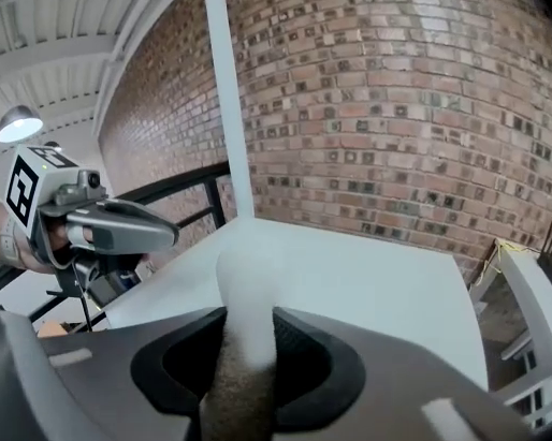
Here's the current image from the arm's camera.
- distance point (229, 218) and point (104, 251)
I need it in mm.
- About 1083 mm apart.
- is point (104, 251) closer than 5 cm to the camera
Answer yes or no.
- no
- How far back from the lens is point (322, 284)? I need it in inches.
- Its depth is about 13.6 in.
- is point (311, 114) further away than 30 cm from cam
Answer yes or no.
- yes
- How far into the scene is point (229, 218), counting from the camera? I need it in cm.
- I'd say 115.9 cm.
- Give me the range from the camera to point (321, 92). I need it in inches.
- 22.5 in or so.
